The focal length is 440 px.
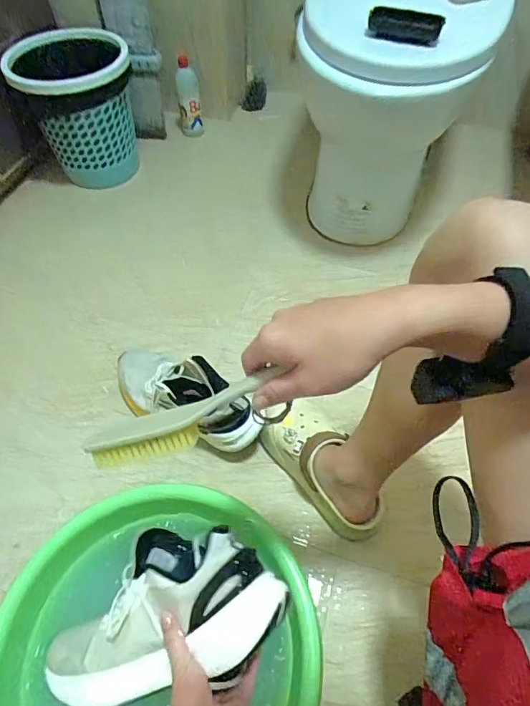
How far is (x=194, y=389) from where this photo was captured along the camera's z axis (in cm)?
71.7

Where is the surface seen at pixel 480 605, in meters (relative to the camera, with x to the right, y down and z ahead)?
(0.167, 0.195, 0.343)

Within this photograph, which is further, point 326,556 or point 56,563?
point 326,556

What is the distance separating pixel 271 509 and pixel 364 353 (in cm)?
48.5

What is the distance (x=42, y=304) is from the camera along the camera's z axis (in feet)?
3.019

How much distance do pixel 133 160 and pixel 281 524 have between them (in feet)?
2.936

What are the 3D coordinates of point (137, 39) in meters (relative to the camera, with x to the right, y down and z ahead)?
(-0.296, -0.725, 1.028)

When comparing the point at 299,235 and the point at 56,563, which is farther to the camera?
the point at 299,235

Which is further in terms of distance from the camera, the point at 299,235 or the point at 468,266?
the point at 299,235

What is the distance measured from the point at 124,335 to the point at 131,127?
524mm

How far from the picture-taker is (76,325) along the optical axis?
2.878ft

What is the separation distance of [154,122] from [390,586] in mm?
1174

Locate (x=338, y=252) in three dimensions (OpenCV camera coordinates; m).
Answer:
(0.167, -0.229, 1.009)

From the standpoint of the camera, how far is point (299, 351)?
11.54 inches

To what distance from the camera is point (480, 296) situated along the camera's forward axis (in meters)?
0.281

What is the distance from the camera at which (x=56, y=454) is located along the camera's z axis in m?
0.734

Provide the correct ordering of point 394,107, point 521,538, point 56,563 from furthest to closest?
point 394,107 → point 56,563 → point 521,538

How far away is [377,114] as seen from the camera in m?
0.712

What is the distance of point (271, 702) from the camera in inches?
19.62

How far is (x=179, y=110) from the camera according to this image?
1.160 meters

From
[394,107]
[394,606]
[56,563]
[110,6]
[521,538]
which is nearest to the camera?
[521,538]

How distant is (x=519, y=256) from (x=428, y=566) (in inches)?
18.87

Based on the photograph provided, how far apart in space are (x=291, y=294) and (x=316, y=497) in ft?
1.531
